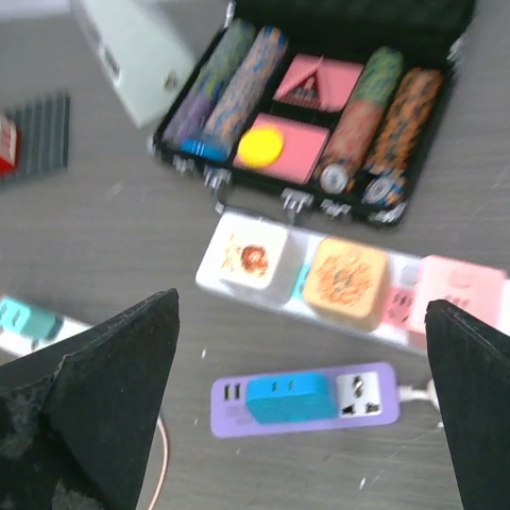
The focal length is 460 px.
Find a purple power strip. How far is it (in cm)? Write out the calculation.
Position in the image: (233, 424)
Edge pixels: (210, 410), (397, 392)
Size in the image = √((397 − 210)² + (410 − 392)²) = 188 px
Physical size ≈ 15.9 cm
Depth = focal length × physical size / size in the image = 460 × 15.9 / 188 = 38.9 cm
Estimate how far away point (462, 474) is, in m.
0.114
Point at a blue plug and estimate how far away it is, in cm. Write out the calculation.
Position in the image: (292, 397)
Edge pixels: (245, 402), (333, 394)
Size in the image = √((333 − 245)² + (402 − 394)²) = 88 px
Physical size ≈ 6.4 cm
Depth = focal length × physical size / size in the image = 460 × 6.4 / 88 = 33.5 cm
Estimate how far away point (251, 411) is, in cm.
34.6
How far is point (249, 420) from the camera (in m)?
0.382
